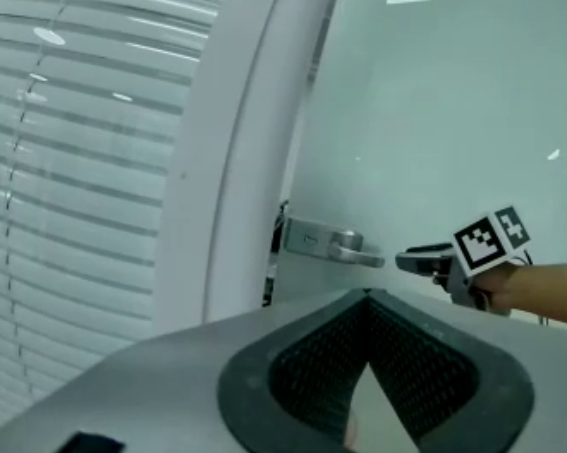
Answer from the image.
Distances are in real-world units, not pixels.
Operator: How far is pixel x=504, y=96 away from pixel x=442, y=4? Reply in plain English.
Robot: About 26.7 cm apart.
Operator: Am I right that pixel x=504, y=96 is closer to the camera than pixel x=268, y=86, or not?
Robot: No
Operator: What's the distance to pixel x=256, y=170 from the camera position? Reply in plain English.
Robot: Approximately 17.7 cm.
